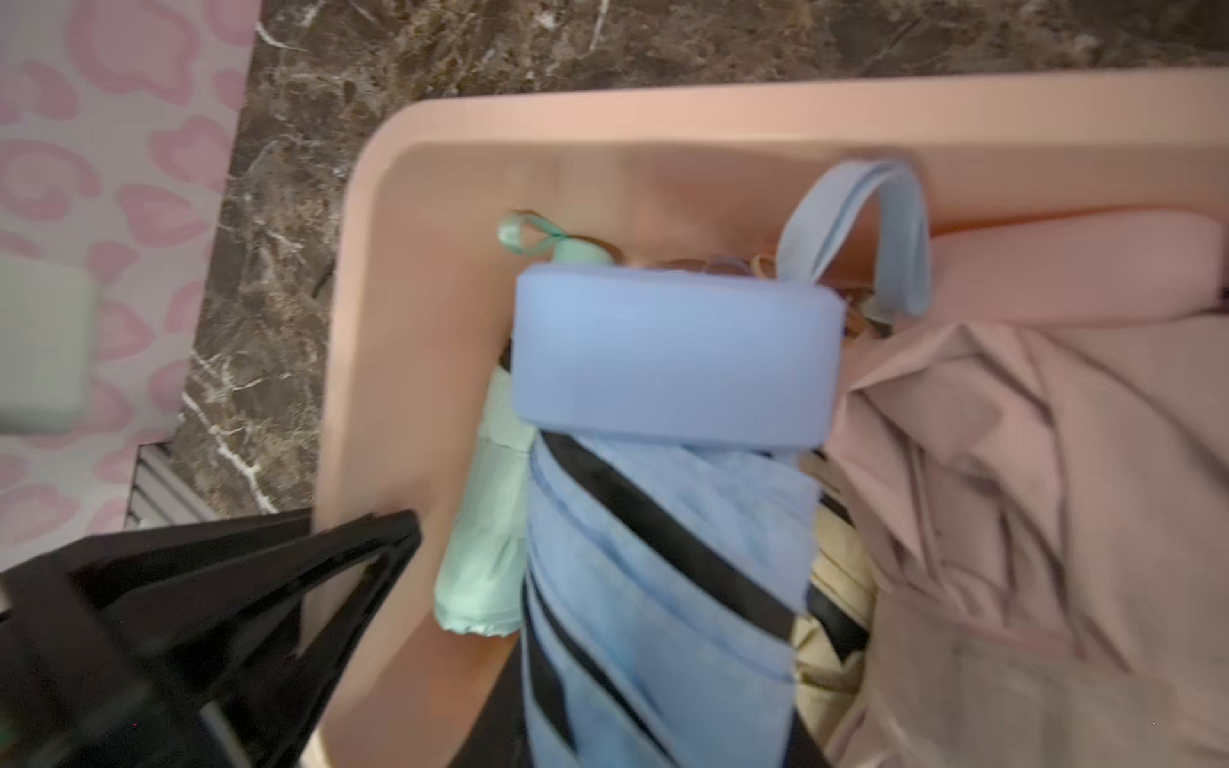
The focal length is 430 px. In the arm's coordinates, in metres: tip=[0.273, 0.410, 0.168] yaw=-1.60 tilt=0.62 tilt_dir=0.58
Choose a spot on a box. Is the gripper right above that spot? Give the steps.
Box: pixel (399, 333)
Spot straight below the gripper: (725, 493)
Gap right in the picture ~ -0.092 m
Gap up in the picture ~ 0.068 m
Picture right, in the arm's axes = (cos(yaw), sin(yaw)) = (cos(-1.60), sin(-1.60)) = (-0.029, -1.000)
Picture up, in the arm's axes = (-sin(yaw), cos(yaw)) = (1.000, -0.029)
Move = gap right * picture right + gap up * picture up = -0.092 * (-0.029, -1.000) + 0.068 * (1.000, -0.029) = (0.071, 0.090) m
Goal = tip + move = (0.273, 0.410) + (0.071, 0.090) = (0.344, 0.500) m
Length of the move = sqrt(0.071**2 + 0.090**2) = 0.115 m
Lined up (within 0.02 m)? 0.115 >= 0.02, so no
